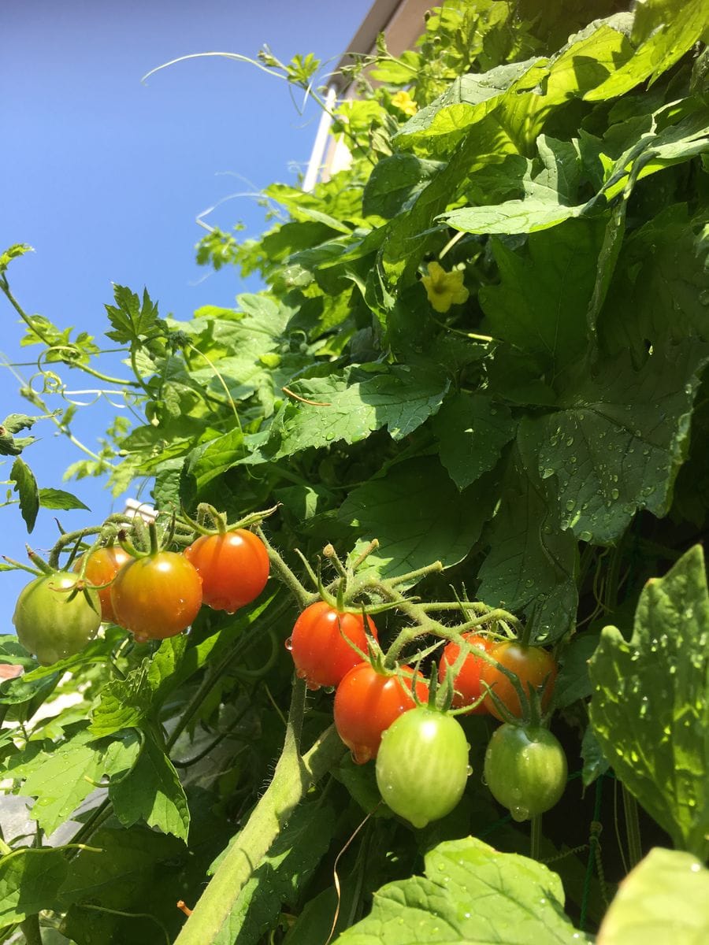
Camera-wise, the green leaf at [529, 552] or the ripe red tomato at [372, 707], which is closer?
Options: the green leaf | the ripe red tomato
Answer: the ripe red tomato
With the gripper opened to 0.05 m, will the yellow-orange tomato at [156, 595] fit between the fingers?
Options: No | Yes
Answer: Yes
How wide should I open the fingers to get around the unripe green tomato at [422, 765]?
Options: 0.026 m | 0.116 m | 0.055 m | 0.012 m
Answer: 0.026 m
